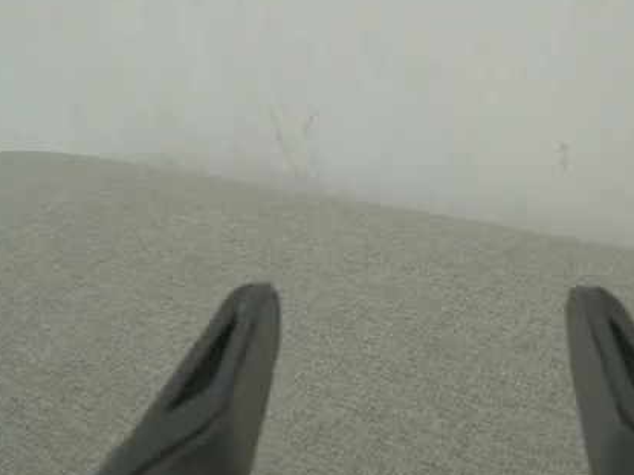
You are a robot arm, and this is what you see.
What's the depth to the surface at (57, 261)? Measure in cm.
Roughly 46.8 centimetres.

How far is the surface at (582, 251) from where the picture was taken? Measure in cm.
I'd say 41.3 centimetres.

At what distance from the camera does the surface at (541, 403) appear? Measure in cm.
Approximately 30.1 centimetres.

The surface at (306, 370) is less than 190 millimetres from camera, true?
nope

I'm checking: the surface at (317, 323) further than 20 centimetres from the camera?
yep

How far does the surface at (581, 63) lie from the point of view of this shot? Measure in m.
0.493 metres, roughly.

